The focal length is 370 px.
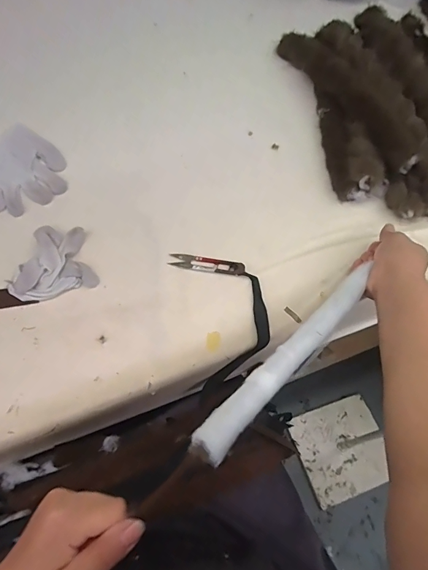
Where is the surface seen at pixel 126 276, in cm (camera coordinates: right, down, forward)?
(-11.4, -1.1, 47.9)

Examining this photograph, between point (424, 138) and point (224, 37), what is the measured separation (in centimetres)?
48.5

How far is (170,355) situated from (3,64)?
2.921 ft

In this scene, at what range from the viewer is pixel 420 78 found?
0.568 metres

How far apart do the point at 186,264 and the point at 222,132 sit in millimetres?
273

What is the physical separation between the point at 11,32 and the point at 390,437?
1.156 meters

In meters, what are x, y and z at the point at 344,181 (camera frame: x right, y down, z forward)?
(0.189, -0.150, 0.532)

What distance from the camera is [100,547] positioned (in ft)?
0.812

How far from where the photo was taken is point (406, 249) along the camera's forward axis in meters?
0.411

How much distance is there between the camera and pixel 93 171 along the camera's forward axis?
22.69 inches

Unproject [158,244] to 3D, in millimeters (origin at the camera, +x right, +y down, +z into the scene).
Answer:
(-76, -56, 504)

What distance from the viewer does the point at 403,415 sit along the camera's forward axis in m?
0.290

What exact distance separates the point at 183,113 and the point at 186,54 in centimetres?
17.4

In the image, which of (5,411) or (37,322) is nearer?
(5,411)

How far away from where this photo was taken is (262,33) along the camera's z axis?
0.779 m

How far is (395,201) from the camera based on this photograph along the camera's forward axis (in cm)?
52.4

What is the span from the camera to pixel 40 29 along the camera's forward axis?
0.930 m

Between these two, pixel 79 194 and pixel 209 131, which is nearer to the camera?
pixel 79 194

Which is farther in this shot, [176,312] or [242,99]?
[242,99]

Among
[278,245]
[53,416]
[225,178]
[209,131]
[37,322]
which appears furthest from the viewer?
[209,131]

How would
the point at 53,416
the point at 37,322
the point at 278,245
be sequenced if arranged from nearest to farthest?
the point at 53,416
the point at 37,322
the point at 278,245

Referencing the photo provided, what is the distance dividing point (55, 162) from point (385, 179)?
1.665 feet

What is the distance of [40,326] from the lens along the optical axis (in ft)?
1.466
